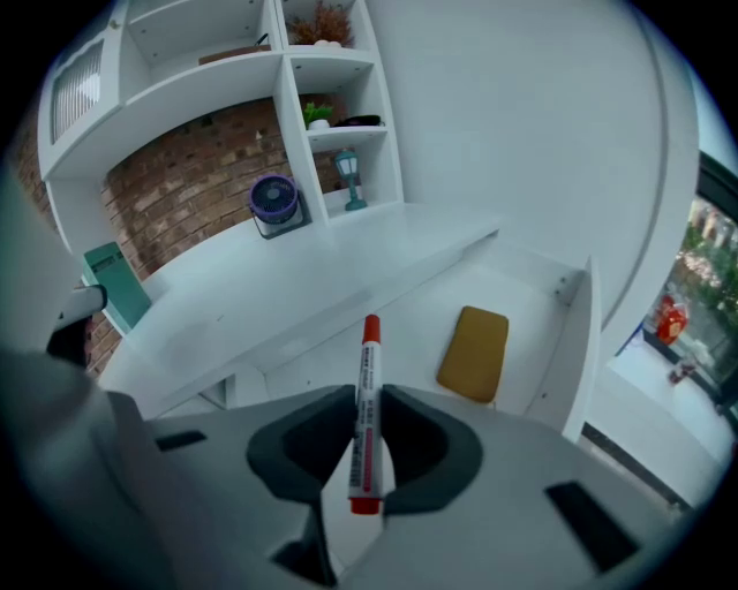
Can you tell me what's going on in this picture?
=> A gripper holds a red-and-white marker above an open drawer with a flat yellowish-brown object inside, while a small fan and a few decorations sit on the furniture behind it.
Of the two, the red-capped marker located at x=367, y=345 and the purple fan located at x=273, y=205, which one is farther back?
=> the purple fan
How far is the purple fan located at x=273, y=205 away from the red-capped marker located at x=367, y=345? Roughly is fine.
=> 539 millimeters
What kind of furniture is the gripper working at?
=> A white desk with shelves
Is it more than 130 millimeters from the camera to pixel x=324, y=279? Yes or no?
=> yes
